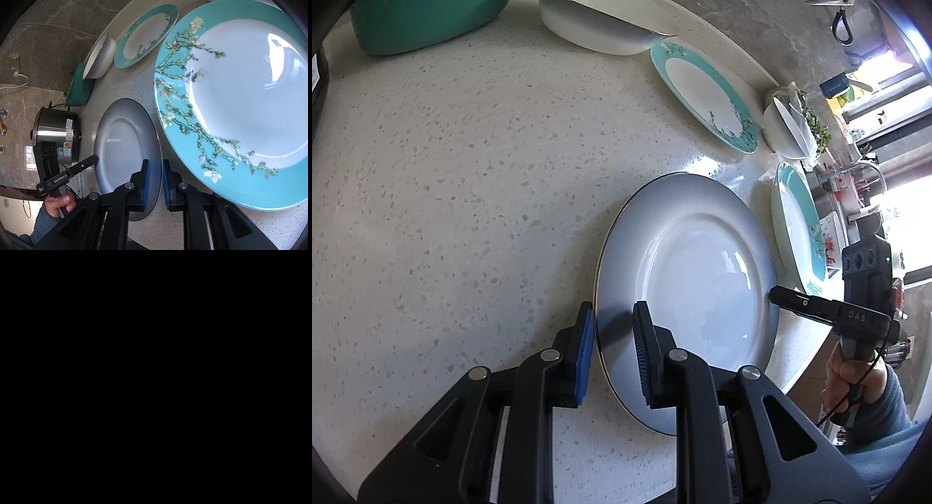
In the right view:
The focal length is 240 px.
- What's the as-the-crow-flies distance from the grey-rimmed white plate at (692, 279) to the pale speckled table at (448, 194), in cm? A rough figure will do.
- Around 19 centimeters.
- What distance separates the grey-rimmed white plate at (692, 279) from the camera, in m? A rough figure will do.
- Around 0.18 meters.
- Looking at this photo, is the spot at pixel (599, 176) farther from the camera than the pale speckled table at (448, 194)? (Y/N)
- Y.
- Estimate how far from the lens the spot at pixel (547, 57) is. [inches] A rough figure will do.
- Around 7 inches.
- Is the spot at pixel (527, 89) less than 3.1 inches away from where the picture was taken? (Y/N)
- N.
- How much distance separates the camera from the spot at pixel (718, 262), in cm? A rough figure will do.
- Around 20 centimeters.
